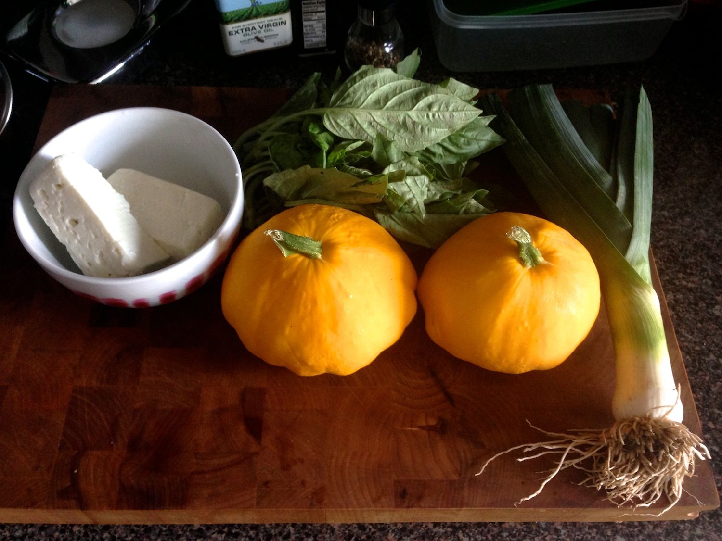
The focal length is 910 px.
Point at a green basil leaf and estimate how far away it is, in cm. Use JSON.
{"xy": [395, 110], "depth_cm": 64.1}
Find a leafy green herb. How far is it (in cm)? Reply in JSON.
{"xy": [372, 152], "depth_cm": 63.9}
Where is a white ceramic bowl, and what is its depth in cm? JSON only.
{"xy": [154, 157], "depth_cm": 66.9}
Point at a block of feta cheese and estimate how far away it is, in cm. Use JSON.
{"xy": [93, 220], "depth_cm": 58.9}
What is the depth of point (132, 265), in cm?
59.6
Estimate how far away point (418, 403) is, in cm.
61.3
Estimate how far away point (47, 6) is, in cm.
75.9
